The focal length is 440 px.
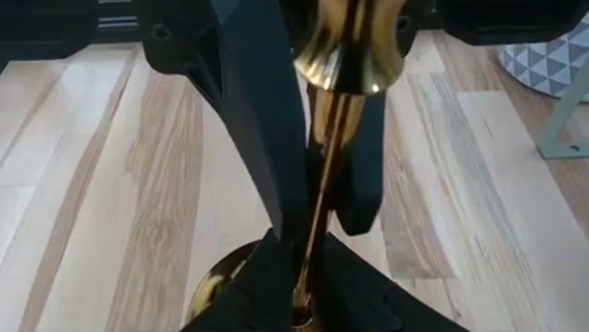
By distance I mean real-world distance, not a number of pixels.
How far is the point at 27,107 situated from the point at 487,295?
40.9 centimetres

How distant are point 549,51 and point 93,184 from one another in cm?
37.9

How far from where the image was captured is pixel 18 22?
0.115 m

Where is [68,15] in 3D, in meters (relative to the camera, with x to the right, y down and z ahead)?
(-0.064, -0.043, 0.119)

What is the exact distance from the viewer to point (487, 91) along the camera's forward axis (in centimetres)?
39.9

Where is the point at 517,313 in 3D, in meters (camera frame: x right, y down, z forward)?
(0.130, 0.087, 0.263)

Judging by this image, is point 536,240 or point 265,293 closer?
point 265,293

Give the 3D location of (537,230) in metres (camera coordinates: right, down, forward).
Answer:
(0.161, 0.043, 0.302)

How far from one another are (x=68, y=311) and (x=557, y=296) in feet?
0.977

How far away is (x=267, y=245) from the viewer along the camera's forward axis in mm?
92

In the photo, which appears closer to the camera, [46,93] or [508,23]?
[508,23]

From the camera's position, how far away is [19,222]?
0.302 meters

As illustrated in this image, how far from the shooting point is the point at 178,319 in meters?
0.257

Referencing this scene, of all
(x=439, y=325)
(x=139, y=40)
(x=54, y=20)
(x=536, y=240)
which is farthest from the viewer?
(x=139, y=40)

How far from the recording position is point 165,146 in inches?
14.00

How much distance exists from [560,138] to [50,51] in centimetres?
36.7

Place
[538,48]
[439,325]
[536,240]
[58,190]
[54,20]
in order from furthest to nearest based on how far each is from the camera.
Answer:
1. [538,48]
2. [58,190]
3. [536,240]
4. [54,20]
5. [439,325]

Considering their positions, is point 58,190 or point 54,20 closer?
point 54,20

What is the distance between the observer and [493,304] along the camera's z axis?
0.267 m

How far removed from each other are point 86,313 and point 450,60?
1.242 ft

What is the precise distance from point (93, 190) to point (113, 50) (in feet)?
0.642

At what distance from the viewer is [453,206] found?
315 mm

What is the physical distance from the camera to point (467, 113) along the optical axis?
1.247 feet
